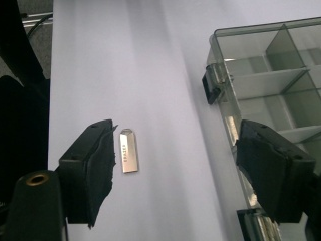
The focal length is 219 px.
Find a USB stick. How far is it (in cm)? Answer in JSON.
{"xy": [129, 151], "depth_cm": 18.6}
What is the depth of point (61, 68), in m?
0.219
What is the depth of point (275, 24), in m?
0.186
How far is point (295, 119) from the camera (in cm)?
19.2
